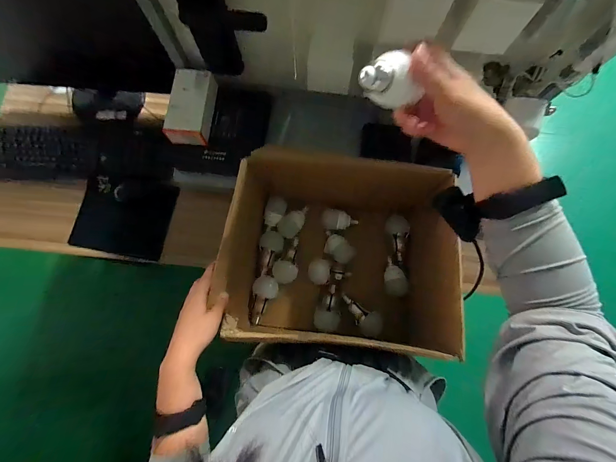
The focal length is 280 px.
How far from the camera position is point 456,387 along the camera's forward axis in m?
0.489

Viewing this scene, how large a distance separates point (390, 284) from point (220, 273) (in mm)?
391

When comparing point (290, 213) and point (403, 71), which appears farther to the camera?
point (290, 213)

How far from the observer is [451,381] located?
0.498 meters

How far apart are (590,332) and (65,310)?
2189 millimetres

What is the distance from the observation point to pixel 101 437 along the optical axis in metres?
1.653

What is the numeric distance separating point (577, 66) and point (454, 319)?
47.5 cm

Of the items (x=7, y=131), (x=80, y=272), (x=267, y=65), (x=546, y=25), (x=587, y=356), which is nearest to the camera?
(x=587, y=356)

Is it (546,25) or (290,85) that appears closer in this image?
(546,25)

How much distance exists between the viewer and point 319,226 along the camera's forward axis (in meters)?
0.698

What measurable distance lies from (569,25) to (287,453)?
70.2cm

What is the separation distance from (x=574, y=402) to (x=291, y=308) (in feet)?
1.661

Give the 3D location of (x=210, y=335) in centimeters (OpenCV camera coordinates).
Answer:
(-14.5, 15.5, 42.1)

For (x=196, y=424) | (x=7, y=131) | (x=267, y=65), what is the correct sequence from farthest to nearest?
(x=7, y=131) → (x=267, y=65) → (x=196, y=424)

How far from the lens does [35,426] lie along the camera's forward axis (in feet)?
4.926

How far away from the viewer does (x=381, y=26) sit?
1.547 ft

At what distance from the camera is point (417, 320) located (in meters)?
0.561

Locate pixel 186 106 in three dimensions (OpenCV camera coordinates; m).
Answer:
(-0.264, -0.272, 0.618)

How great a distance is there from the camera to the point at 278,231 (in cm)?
68.2

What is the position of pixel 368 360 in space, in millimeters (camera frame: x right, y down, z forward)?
(95, 203, 445)

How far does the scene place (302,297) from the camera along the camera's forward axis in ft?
2.180

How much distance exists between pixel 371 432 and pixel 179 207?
2.151 ft

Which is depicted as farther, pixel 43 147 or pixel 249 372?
pixel 43 147
